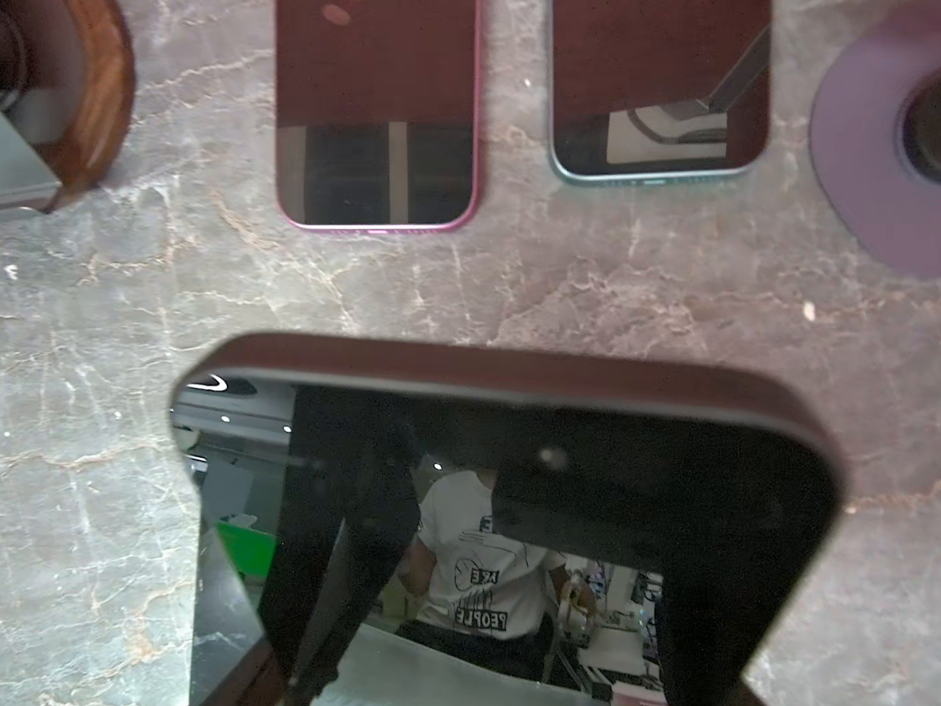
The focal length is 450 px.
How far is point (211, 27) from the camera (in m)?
0.165
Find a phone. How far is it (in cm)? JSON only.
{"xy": [375, 51], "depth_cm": 15.3}
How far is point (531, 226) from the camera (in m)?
0.159
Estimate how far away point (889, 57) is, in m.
0.149
